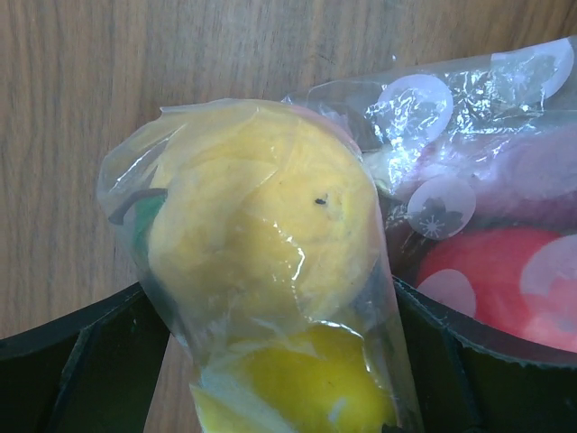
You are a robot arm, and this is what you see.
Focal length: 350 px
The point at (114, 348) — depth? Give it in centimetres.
9.4
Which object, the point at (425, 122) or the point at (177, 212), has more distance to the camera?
point at (425, 122)
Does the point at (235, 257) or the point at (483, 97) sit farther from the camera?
point at (483, 97)
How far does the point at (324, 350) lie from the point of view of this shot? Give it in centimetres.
9.9
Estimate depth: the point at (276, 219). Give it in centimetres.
9.2
